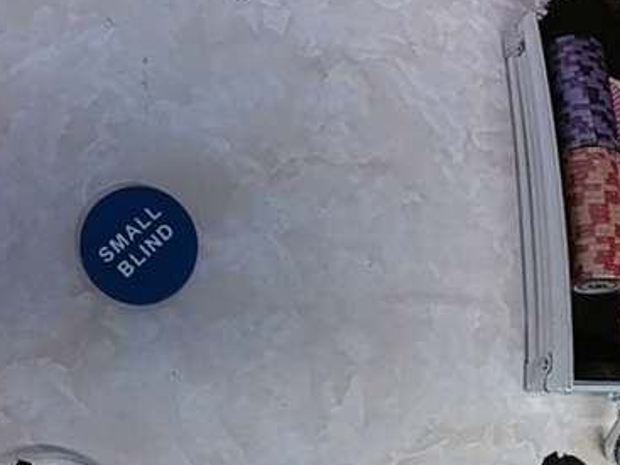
the blue disc seen at <139, 239> z distance from camera:
24 cm
gripper opening for the blue disc seen at <139, 239>:
5 cm
